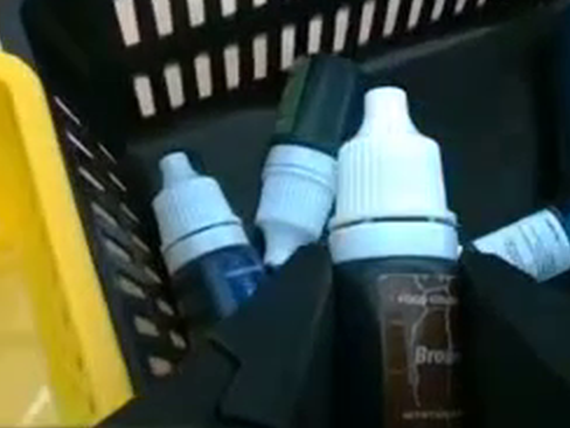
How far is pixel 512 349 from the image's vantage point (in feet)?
0.26

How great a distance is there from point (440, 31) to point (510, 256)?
2.53 inches

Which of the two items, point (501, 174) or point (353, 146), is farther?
point (501, 174)

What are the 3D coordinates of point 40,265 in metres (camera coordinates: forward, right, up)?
(0.164, -0.051, -0.011)

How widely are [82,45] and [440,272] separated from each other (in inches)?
3.42

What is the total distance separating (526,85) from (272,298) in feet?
0.43

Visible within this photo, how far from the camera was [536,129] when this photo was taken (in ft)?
0.62

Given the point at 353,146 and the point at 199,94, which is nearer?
the point at 353,146

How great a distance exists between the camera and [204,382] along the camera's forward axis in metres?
0.07

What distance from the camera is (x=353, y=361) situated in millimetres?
91

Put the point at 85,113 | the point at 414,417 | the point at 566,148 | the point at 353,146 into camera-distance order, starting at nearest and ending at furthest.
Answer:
the point at 414,417, the point at 353,146, the point at 85,113, the point at 566,148

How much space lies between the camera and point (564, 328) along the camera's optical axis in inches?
3.08

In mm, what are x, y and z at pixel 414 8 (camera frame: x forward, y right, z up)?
(187, 33, 52)

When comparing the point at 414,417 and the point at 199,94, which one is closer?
the point at 414,417

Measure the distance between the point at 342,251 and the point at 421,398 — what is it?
0.02 metres

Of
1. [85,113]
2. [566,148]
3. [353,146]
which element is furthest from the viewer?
[566,148]

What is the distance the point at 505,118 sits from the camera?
0.619 feet

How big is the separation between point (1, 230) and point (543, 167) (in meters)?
0.13

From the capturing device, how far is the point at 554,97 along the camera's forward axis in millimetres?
184

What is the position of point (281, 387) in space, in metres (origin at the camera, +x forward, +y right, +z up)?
(0.067, 0.000, -0.015)

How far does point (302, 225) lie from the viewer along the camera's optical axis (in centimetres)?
15.9

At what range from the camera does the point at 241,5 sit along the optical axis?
0.16m
